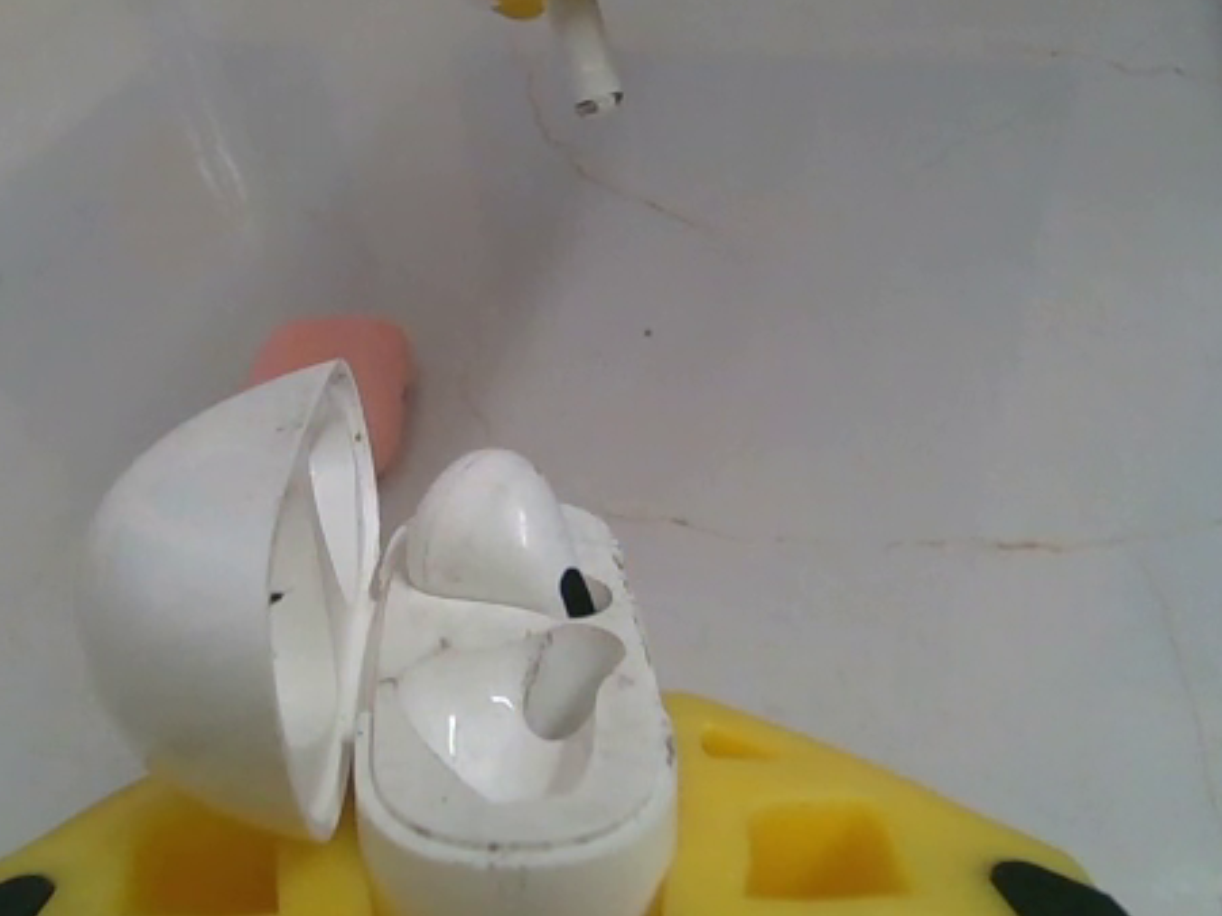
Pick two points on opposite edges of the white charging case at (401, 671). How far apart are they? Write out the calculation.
True size ≈ 4.2 cm
Opposite edges: (167, 439), (648, 915)
Apparent size = √((648 − 167)² + (915 − 439)²) = 677 px
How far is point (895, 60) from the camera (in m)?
0.416
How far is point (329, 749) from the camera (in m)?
0.065
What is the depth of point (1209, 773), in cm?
19.4
